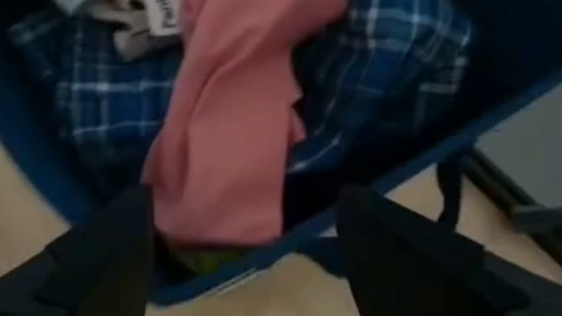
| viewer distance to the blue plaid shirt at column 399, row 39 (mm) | 309 |
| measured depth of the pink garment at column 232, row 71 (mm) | 276 |
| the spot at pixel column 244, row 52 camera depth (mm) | 276 |
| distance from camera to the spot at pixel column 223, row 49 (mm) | 274 |
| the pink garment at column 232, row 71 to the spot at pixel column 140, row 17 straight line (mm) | 76 |
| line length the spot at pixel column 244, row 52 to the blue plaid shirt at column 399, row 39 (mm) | 95 |
